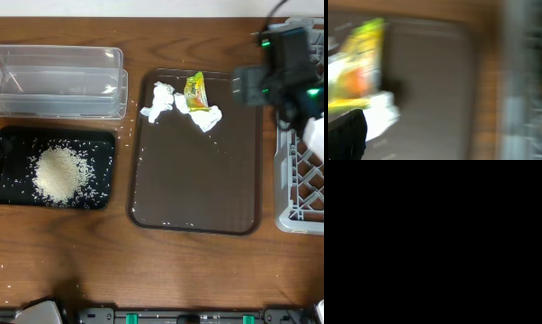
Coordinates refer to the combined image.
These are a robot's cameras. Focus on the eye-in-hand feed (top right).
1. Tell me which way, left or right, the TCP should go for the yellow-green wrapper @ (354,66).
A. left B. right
A
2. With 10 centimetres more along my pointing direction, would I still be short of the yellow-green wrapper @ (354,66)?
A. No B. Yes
B
